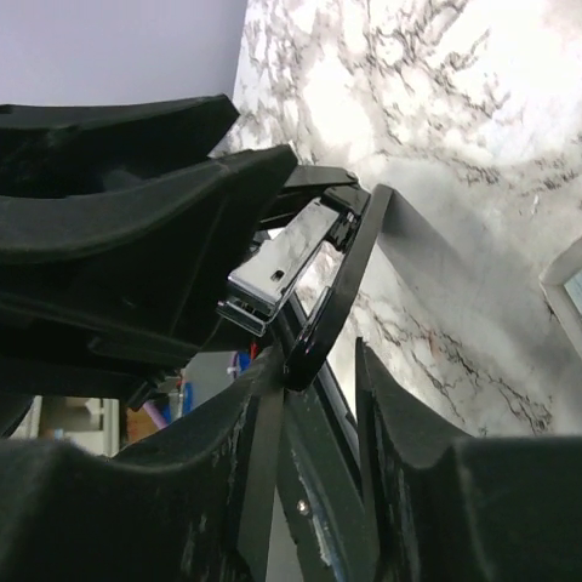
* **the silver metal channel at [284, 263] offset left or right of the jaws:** 1.3 cm left
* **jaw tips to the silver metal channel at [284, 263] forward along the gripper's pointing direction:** 3.3 cm
